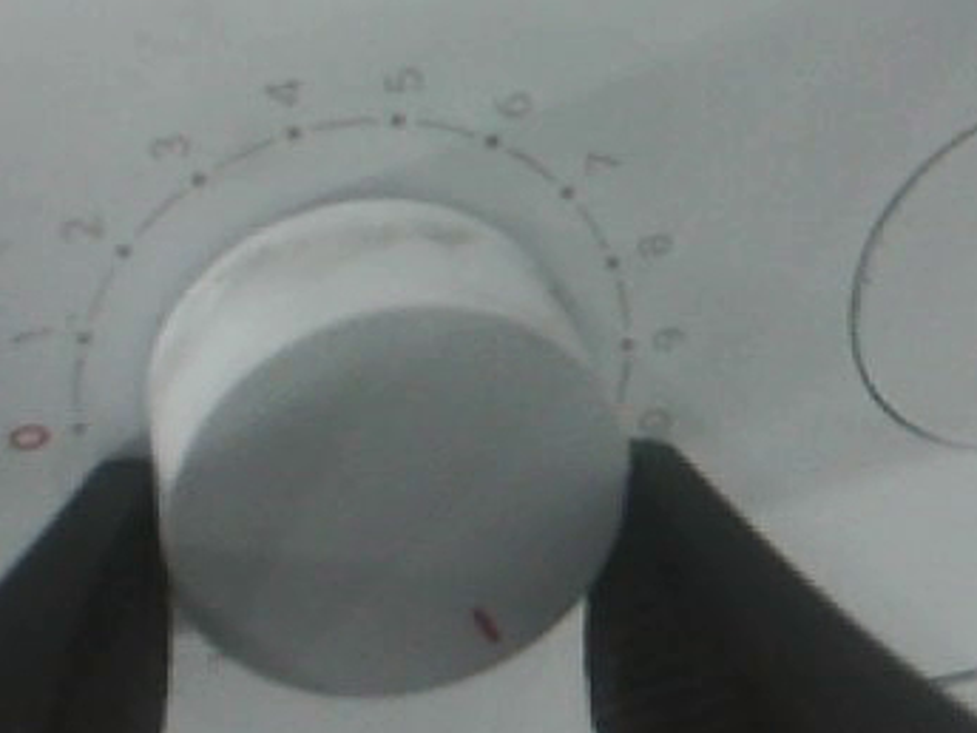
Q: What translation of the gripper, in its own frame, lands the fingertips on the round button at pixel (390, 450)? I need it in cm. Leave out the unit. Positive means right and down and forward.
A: (0.2, -1.7, -1.0)
